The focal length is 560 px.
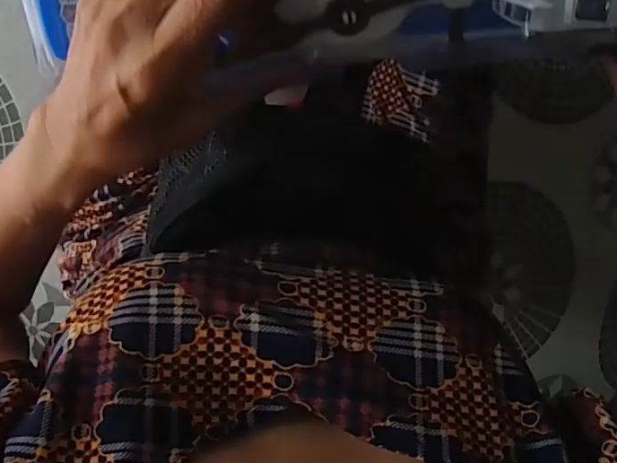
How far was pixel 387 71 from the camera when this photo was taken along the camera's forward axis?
429 millimetres

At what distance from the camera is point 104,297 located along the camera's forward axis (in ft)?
0.84

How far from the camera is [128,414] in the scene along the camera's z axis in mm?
209

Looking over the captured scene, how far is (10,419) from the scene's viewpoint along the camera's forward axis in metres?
0.20

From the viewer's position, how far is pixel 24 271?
29.9 centimetres

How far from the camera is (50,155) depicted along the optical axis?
0.24m
